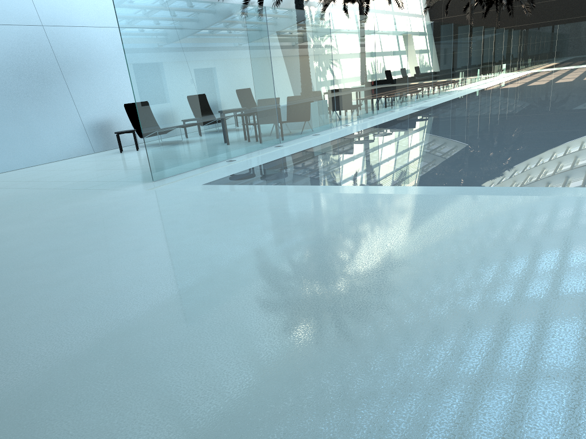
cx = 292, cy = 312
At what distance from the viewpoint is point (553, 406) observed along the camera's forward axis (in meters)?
1.96

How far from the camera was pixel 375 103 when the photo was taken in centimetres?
1513

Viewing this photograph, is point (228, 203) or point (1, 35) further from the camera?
point (1, 35)

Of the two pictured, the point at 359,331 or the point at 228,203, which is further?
the point at 228,203

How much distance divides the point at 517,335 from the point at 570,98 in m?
14.5

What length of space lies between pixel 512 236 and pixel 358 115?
11596 millimetres

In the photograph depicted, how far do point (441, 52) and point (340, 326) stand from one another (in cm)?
2086

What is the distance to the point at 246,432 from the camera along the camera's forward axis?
2024 mm

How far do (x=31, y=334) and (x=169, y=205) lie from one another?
349 cm

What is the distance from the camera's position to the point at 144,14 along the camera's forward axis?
7547 millimetres

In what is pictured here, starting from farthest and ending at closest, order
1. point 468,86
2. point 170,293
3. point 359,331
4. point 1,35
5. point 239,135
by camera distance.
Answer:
1. point 468,86
2. point 1,35
3. point 239,135
4. point 170,293
5. point 359,331

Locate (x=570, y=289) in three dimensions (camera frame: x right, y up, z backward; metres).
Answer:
(1.61, 0.13, -2.89)

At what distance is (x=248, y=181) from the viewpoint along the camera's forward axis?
750 cm

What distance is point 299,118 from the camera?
11.6m

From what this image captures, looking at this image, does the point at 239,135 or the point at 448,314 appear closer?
the point at 448,314

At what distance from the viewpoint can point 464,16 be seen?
37.0m

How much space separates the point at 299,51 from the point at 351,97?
2880 millimetres

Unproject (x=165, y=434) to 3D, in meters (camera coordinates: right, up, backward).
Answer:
(-0.53, -0.51, -2.07)

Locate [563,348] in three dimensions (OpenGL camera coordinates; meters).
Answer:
(1.27, -0.17, -2.34)

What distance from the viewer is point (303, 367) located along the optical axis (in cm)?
243

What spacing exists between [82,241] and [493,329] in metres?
4.17

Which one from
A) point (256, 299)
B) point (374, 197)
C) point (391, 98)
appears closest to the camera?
point (256, 299)

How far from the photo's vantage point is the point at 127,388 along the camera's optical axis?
7.95ft
